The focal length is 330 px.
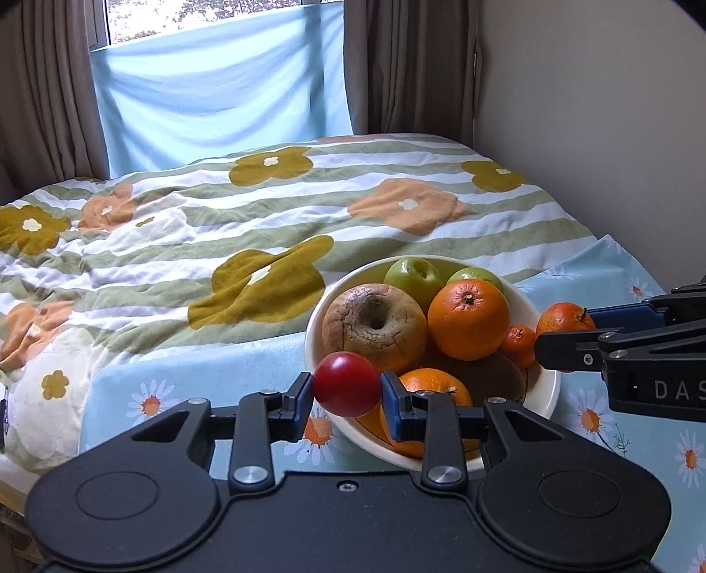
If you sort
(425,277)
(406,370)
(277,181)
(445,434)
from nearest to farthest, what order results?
(445,434) → (406,370) → (425,277) → (277,181)

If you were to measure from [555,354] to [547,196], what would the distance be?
841 millimetres

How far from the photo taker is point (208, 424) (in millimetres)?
90

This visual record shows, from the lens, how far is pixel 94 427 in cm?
20.7

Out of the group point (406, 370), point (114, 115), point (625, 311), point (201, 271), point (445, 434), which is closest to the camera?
point (445, 434)

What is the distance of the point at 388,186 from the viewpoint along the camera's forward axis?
0.833 m

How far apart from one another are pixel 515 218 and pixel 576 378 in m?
0.584

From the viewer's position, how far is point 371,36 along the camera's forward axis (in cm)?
97.8

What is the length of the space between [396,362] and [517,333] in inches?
4.26

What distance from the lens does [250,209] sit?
0.781 m

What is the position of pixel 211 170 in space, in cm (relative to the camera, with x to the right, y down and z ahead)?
(-43.4, -43.2, 92.8)

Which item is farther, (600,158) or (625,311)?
(600,158)

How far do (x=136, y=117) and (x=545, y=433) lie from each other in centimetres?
160.0

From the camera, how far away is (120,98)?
3.066 ft

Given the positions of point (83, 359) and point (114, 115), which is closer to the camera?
point (83, 359)

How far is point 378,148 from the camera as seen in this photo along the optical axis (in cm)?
99.5

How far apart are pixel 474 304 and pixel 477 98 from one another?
1368mm

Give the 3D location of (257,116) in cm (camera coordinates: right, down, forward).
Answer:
(-38.5, -81.6, 121.5)

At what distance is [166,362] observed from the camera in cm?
26.4

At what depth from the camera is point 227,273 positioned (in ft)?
2.060

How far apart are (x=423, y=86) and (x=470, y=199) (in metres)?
0.720

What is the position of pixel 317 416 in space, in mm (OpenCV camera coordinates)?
(-22, 82, 231)

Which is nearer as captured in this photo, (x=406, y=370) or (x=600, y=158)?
(x=406, y=370)
